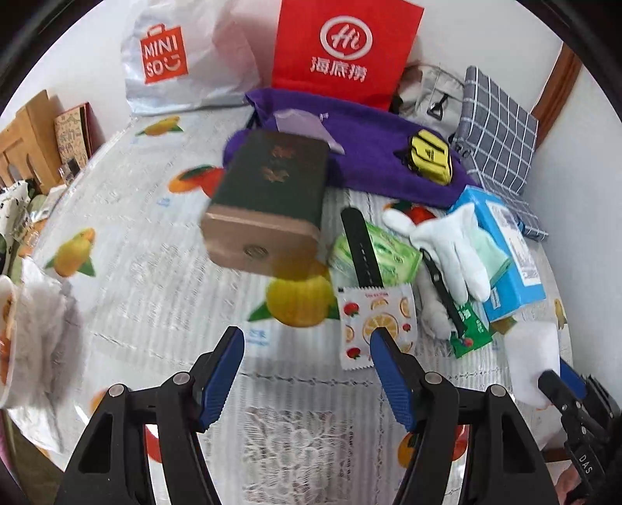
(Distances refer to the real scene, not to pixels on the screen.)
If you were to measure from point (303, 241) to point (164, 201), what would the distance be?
169mm

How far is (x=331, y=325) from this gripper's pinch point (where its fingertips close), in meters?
0.055

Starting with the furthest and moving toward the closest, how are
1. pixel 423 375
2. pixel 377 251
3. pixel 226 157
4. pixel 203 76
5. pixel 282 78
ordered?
1. pixel 282 78
2. pixel 203 76
3. pixel 226 157
4. pixel 377 251
5. pixel 423 375

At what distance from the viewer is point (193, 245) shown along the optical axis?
0.194m

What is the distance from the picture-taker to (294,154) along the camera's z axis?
179 millimetres

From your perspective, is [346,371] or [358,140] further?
[358,140]

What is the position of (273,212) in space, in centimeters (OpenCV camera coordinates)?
(-2.1, -3.6, 14.5)

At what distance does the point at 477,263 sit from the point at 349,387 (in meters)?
0.157

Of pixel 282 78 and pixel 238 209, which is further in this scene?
pixel 282 78

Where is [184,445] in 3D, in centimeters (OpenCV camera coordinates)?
(-3.2, 4.6, 4.4)

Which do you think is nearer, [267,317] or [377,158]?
[267,317]

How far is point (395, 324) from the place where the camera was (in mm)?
171

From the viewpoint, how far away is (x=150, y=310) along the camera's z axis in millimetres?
158

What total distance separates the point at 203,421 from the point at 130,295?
0.507 ft

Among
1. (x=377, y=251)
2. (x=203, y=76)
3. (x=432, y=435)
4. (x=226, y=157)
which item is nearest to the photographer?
(x=432, y=435)

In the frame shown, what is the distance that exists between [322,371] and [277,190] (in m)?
0.132

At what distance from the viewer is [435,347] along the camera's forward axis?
0.186 metres

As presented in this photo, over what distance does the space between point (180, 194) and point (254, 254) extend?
0.429ft

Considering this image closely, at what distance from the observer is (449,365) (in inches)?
7.03

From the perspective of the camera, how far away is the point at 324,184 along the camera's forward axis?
17.1 centimetres

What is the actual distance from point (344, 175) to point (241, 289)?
162 millimetres

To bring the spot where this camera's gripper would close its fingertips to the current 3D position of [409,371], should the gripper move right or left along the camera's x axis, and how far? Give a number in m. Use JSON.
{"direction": "right", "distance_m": 0.038}

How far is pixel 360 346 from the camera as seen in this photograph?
168 millimetres

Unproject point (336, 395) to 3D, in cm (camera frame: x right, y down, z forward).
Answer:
(2.1, 9.1, 15.5)

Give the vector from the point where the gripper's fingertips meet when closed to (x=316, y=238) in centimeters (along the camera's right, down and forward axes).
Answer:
(0.6, -5.4, 1.7)

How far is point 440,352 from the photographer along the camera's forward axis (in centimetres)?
18.4

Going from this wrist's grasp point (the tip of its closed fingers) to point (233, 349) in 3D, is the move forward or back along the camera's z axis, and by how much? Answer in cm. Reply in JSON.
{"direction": "back", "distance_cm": 3.3}
